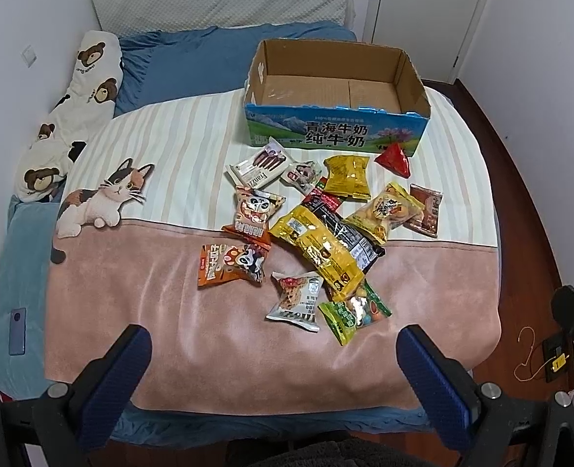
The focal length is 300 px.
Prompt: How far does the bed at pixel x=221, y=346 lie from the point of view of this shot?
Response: 15.1 inches.

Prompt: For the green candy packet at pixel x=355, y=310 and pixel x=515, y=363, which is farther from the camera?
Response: Pixel x=515, y=363.

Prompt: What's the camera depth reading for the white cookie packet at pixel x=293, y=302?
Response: 15.5 inches.

